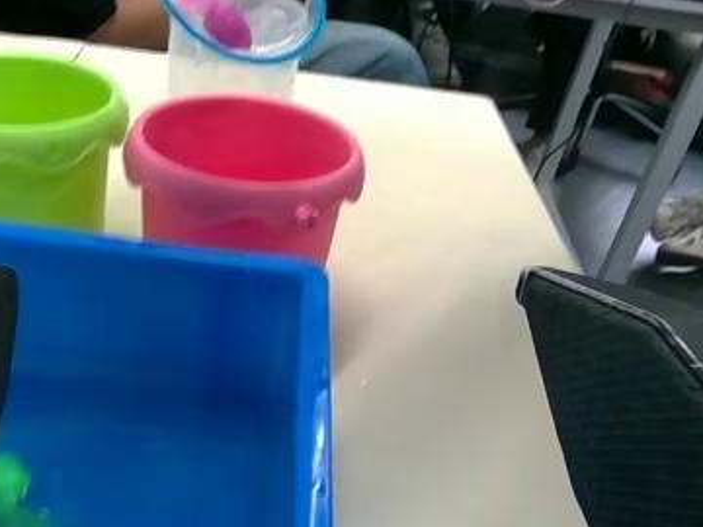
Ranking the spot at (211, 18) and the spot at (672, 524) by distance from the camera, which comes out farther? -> The spot at (211, 18)
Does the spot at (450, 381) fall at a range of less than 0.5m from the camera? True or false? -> True
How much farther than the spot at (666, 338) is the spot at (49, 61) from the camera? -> Approximately 0.332m
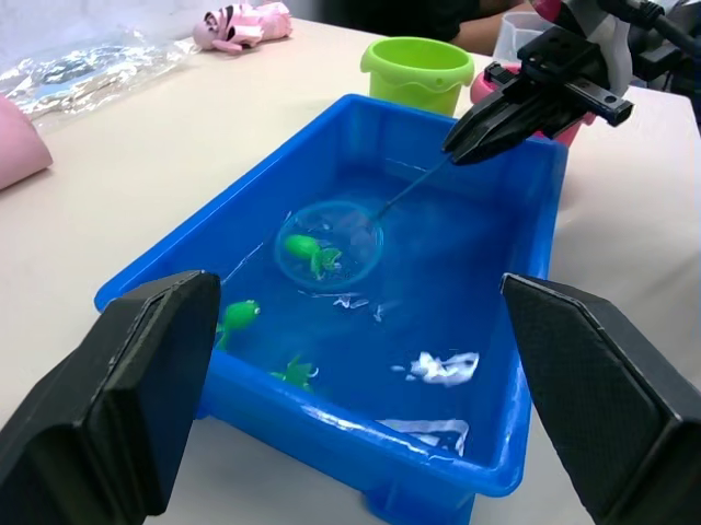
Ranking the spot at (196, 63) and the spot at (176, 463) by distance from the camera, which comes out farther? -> The spot at (196, 63)
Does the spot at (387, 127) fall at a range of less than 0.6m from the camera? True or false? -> True
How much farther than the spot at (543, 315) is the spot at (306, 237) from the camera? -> Approximately 0.221m
